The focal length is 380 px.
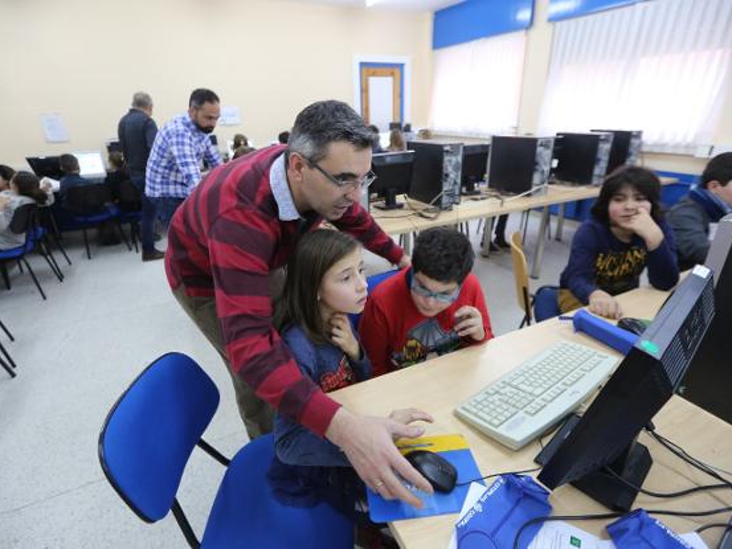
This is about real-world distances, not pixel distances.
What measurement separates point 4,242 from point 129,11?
11.9ft

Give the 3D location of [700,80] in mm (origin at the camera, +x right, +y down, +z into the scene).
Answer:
(3258, -1890, 3692)

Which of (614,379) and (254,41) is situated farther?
(254,41)

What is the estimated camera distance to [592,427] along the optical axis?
1.73ft

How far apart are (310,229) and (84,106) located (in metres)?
5.75

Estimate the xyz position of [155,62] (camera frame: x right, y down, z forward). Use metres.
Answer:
(-2.91, -2.93, 5.22)

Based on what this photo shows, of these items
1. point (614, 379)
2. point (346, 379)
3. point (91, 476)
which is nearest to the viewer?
point (614, 379)

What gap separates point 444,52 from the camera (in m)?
6.64

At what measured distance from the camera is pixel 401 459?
66cm

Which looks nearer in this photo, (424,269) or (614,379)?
(614,379)

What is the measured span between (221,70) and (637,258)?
19.6 feet

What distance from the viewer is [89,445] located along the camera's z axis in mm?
1800

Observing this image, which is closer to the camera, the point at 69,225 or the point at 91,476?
the point at 91,476

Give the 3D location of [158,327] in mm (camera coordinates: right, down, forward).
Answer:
(-1548, 396, 2811)

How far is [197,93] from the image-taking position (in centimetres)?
287

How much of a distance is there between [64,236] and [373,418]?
6.04m

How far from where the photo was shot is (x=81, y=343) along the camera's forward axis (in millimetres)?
2635

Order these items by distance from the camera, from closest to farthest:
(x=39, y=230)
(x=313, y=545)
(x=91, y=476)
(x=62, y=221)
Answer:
(x=313, y=545) → (x=91, y=476) → (x=39, y=230) → (x=62, y=221)

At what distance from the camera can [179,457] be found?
92 centimetres

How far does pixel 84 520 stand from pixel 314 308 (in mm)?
1350

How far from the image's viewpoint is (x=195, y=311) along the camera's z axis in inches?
52.6

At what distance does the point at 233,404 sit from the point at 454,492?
1643 mm

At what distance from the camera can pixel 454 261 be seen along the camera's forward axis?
1.13 metres
